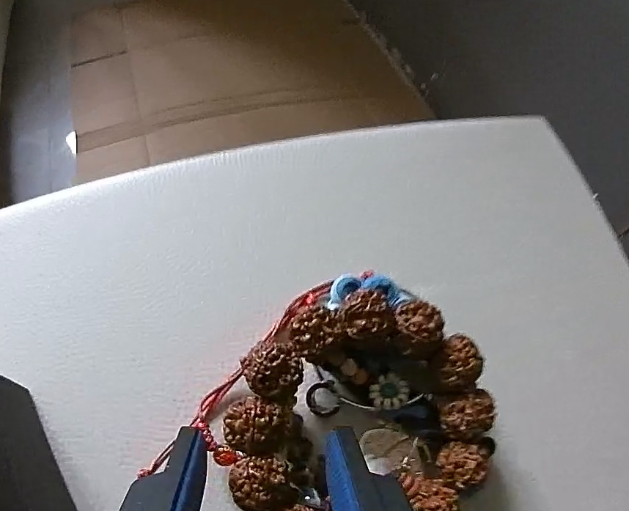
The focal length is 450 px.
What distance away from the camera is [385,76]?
92.2 cm

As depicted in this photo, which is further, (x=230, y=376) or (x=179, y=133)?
(x=179, y=133)

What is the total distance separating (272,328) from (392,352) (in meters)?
0.046

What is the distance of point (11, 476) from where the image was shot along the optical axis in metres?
0.087

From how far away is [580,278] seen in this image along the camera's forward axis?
200 millimetres

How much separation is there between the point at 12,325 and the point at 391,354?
0.142 meters

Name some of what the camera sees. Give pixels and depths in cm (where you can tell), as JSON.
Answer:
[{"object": "white table", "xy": [113, 283], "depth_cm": 16.1}, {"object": "red cord", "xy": [206, 408]}]

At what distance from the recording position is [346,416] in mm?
154

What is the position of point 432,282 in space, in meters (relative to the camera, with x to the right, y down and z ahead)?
(0.050, 0.010, 0.184)

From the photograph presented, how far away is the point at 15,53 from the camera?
0.821 meters

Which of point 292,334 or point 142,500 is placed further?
point 292,334

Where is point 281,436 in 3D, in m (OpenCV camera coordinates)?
(-0.009, 0.054, 0.128)

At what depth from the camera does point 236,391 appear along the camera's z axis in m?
0.150

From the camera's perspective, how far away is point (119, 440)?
5.32 inches

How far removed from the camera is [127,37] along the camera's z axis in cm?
87.7

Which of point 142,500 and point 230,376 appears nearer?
point 142,500

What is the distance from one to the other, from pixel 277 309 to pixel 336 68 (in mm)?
853

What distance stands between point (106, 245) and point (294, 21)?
979 mm
